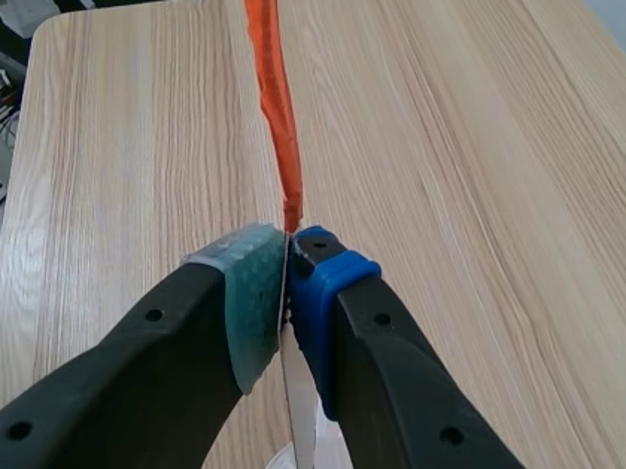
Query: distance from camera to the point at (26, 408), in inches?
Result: About 2.7in.
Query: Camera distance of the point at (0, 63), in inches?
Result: About 42.3in.
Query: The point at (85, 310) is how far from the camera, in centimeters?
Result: About 43.3cm.
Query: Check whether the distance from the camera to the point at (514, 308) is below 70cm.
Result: Yes.
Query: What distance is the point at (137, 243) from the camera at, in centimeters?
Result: About 46.7cm.
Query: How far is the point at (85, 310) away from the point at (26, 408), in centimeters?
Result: About 39.0cm.
